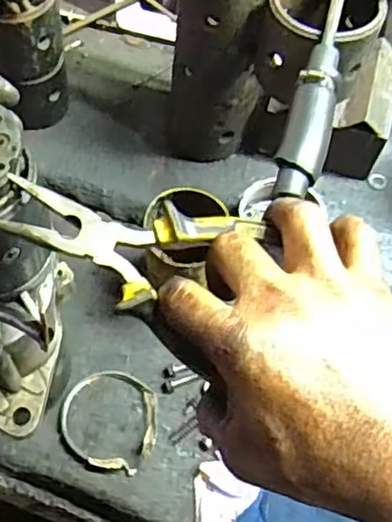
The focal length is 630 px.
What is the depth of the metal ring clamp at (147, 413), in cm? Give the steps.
Opposite edges: (108, 370), (108, 471)
True size ≈ 9.2 cm
Size in the image = 471 − 370 = 101 px
Distance from the camera = focal length × true size ÷ size in the image = 630 × 9.2 ÷ 101 = 57.4 cm
